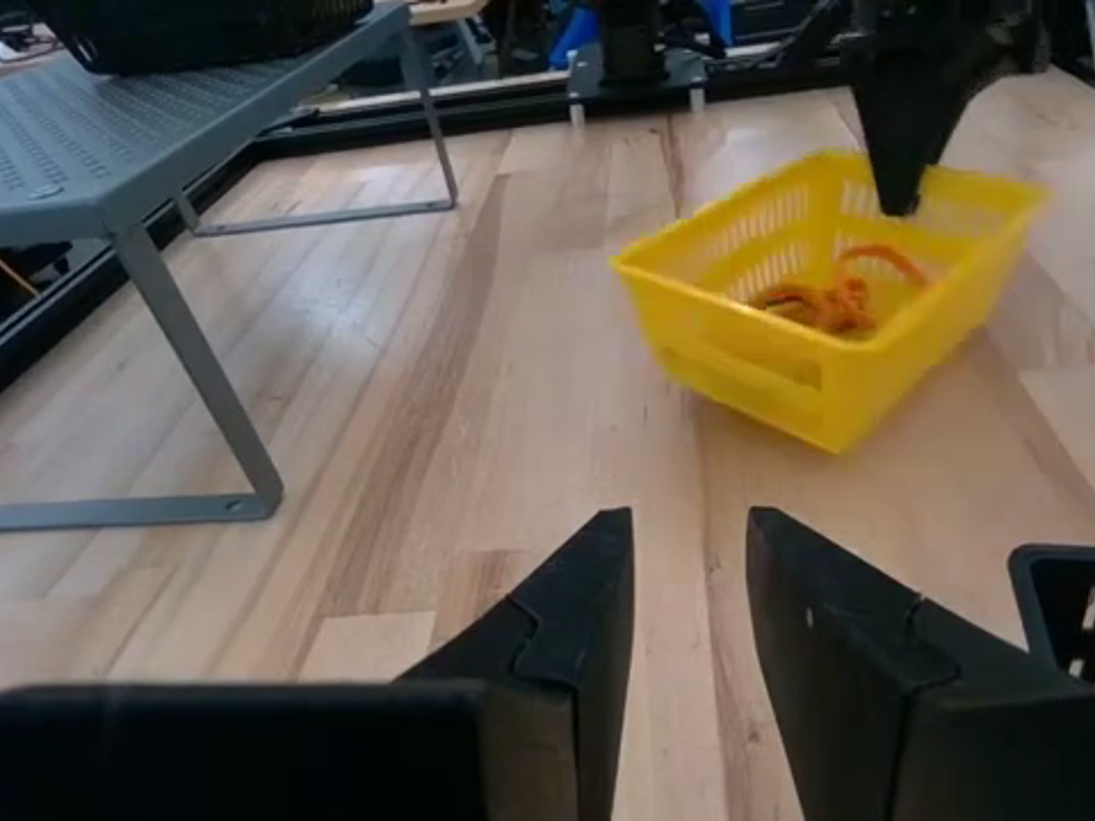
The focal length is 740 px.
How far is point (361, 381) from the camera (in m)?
0.375
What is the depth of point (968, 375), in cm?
31.6
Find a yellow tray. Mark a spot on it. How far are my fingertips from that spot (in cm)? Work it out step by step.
Where the fingertips would meet: at (695, 546), depth ≈ 11.0 cm
Yellow tray: at (815, 384), depth ≈ 26.2 cm
Ahead = object depth - fingertip depth = 26.2 - 11.0 = 15.2 cm
Right of the fingertips ≈ 5.7 cm
Down from the fingertips ≈ -3.1 cm
Straight-line distance = √(ahead² + right² + down²) = √(15.2² + 5.7² + (-3.1)²) = 16.5 cm
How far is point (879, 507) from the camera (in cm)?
26.4
